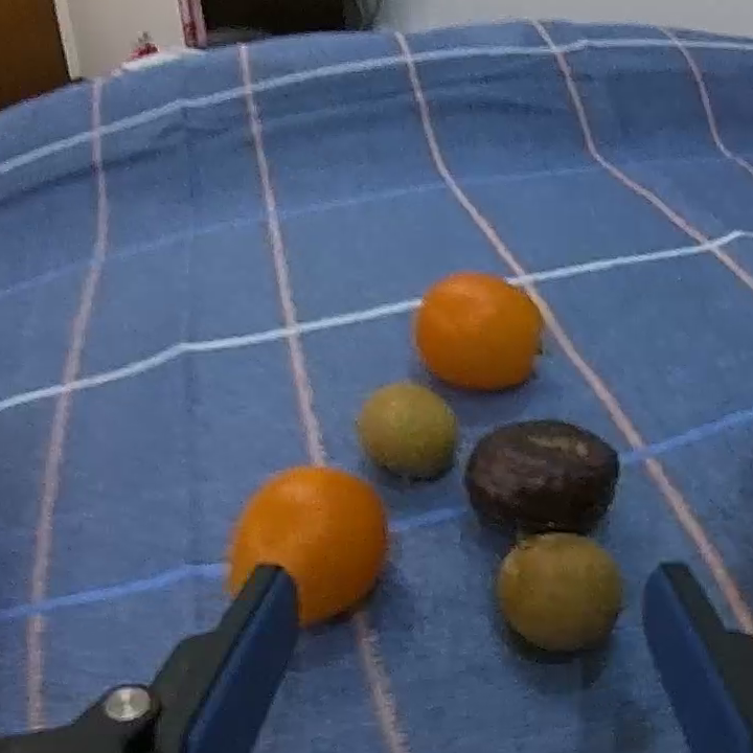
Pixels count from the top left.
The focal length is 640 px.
**Which of the image's two halves, right or left, should you print if you want the small yellow-green fruit at column 555, row 586 in the print?**
right

**When adding a border on one side to centre the small yellow-green fruit at column 555, row 586, which side is left without a border, right or left?**
left

**After mirroring the image left-to-right, would the dark brown fruit at column 544, row 473 sit to the right or left of the orange at column 312, row 520?**
left

**If things can only be pushed rightward in the camera's view, which of the dark brown fruit at column 544, row 473 or the orange at column 312, row 520 should be pushed to widen the gap between them?**
the dark brown fruit

